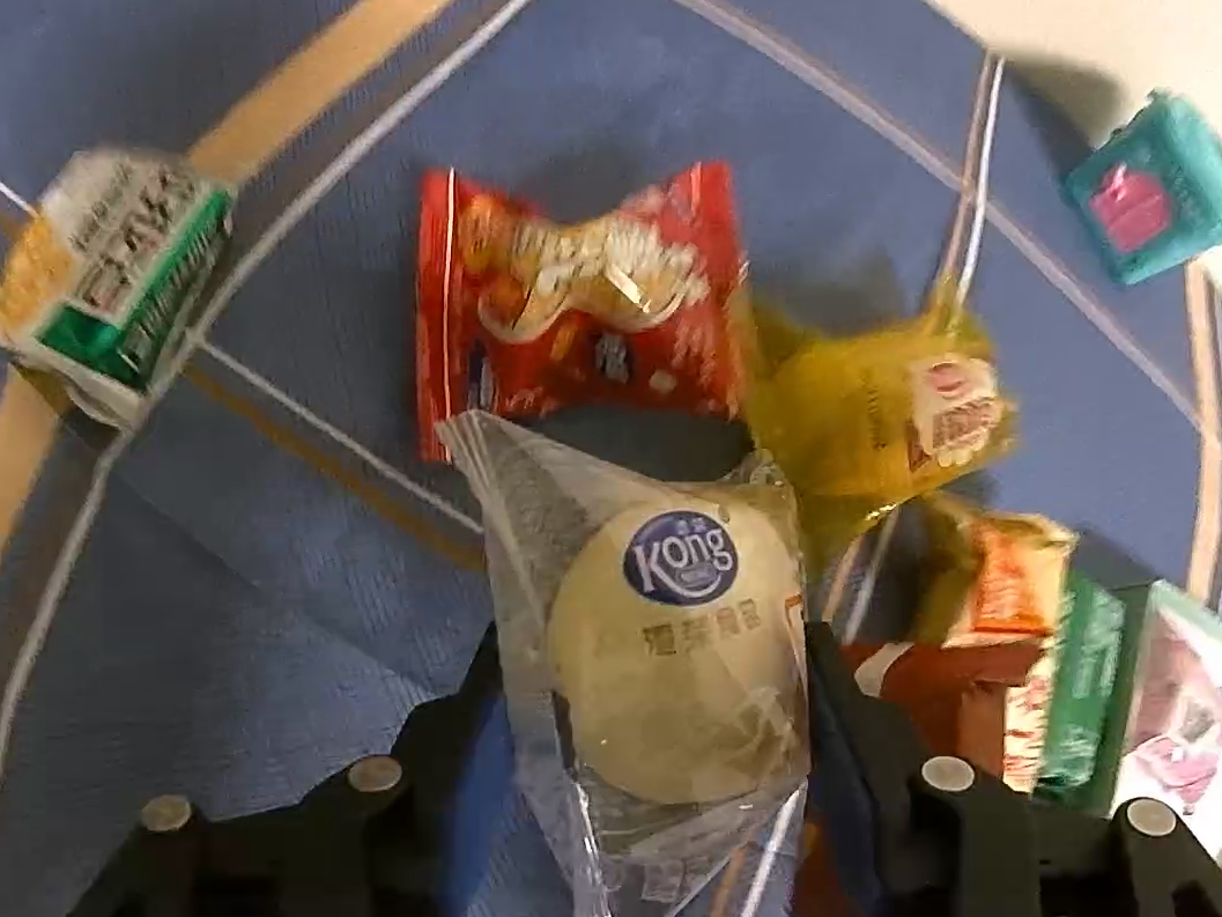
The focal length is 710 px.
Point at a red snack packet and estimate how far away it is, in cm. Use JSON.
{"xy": [537, 313], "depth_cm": 15.5}
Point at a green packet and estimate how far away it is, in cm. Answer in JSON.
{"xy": [93, 298], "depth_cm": 12.5}
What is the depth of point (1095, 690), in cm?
20.3
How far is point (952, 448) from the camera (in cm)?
17.7
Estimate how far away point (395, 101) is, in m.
0.194
